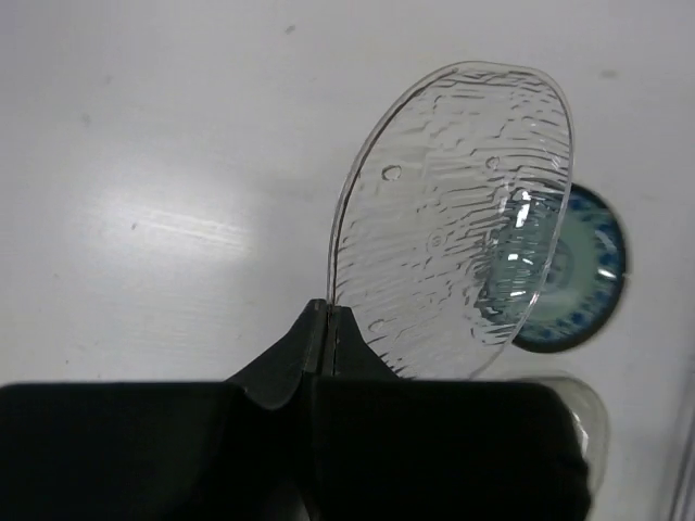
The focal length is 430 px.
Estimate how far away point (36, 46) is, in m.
0.29
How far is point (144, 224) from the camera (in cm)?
31.2
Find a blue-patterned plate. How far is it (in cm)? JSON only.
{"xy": [584, 282], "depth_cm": 37.7}
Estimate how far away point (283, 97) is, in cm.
32.1
